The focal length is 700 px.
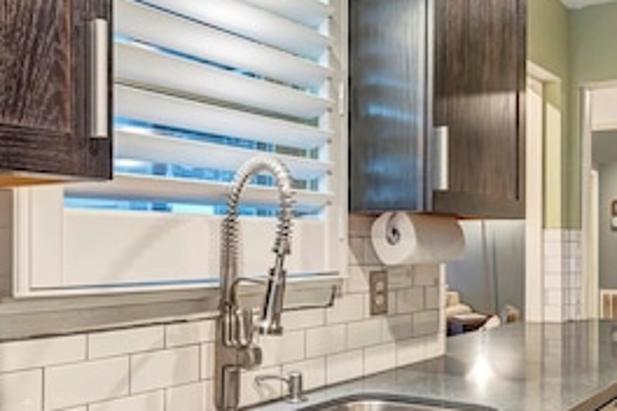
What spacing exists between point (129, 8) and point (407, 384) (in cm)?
105

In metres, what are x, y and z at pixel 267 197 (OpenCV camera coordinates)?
(-0.08, -0.02, 1.63)

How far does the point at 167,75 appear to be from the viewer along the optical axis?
1.47 m

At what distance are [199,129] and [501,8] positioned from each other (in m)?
1.09

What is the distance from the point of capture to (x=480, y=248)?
3.57 m

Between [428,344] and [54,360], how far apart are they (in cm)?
119

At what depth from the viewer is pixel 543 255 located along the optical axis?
3318 millimetres

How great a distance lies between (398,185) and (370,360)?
514 mm

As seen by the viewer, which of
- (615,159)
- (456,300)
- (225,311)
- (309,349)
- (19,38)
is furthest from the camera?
(615,159)

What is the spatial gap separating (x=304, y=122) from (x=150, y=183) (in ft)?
1.74

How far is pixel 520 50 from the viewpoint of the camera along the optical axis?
2.22 meters

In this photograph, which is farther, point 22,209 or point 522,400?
point 522,400

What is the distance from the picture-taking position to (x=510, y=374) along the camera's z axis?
1.80 metres

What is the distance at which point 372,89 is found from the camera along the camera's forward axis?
1863 millimetres

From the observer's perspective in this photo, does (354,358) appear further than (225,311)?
Yes

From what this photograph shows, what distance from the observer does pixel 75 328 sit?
4.33 feet

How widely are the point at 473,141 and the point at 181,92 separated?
0.84 metres

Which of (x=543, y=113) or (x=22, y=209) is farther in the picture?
(x=543, y=113)

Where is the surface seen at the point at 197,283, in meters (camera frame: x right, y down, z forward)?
(-0.21, 0.16, 1.51)

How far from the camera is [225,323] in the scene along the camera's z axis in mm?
1459

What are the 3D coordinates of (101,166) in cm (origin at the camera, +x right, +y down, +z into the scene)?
(-26, -5, 102)

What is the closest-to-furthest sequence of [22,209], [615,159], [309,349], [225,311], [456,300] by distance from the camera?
[22,209]
[225,311]
[309,349]
[456,300]
[615,159]

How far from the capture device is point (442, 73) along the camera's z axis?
5.97ft
